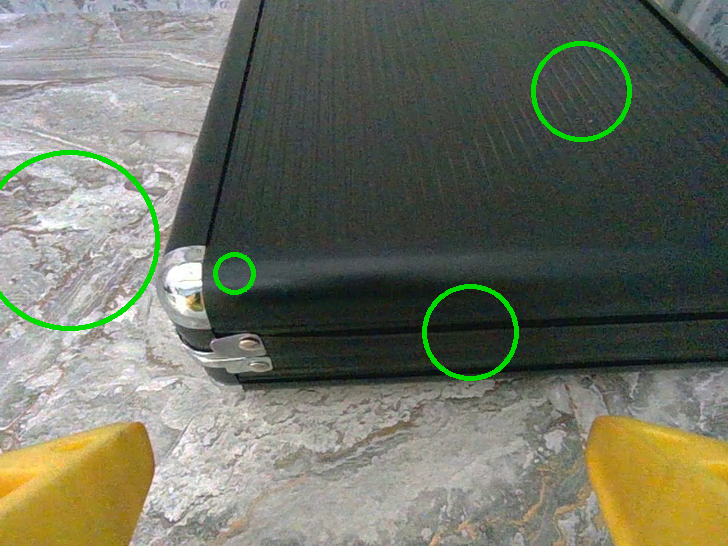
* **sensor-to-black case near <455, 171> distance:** 13.2 cm.
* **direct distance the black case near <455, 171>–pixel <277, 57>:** 9.2 cm.
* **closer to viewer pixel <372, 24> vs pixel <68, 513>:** Pixel <68, 513>.
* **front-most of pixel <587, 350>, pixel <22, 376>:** Pixel <587, 350>.
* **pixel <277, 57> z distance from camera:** 17.3 cm.
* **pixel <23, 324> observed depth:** 18.0 cm.
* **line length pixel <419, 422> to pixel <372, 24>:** 16.6 cm.
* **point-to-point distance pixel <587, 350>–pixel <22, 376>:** 20.1 cm.
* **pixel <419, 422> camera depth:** 15.5 cm.
